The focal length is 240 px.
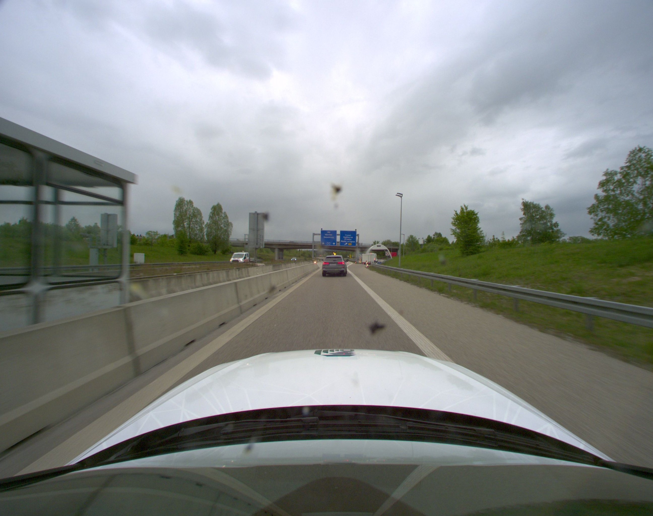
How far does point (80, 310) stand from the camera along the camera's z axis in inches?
121

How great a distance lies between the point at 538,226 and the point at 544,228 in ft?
2.98

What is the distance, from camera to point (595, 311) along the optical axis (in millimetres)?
4411

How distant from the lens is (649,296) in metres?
7.03

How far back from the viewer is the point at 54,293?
110 inches

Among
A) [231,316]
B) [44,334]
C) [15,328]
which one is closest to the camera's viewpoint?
[44,334]

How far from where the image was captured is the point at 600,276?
30.5ft

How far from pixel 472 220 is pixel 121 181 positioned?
101ft

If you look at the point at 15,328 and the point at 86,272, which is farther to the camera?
the point at 86,272

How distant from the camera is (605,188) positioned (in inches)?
851

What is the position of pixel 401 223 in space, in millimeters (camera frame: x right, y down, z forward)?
(9966, -4594, 34645)

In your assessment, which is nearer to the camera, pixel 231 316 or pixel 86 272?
pixel 231 316

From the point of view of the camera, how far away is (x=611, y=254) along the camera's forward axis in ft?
37.1

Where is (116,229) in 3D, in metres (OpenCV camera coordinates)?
(-20.91, -2.63, 23.79)

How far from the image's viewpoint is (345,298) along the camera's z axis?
29.9 ft

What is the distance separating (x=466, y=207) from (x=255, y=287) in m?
27.6

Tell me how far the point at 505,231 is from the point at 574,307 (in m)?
32.2

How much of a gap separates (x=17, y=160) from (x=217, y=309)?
12.2 feet

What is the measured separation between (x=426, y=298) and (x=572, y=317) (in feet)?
13.0

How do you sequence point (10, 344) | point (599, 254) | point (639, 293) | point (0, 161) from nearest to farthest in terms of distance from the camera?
point (10, 344)
point (0, 161)
point (639, 293)
point (599, 254)

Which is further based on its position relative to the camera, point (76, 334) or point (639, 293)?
point (639, 293)

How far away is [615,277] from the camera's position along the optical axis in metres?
8.96

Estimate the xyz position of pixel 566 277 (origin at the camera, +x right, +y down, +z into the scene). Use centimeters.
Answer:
(991, 86, 1026)
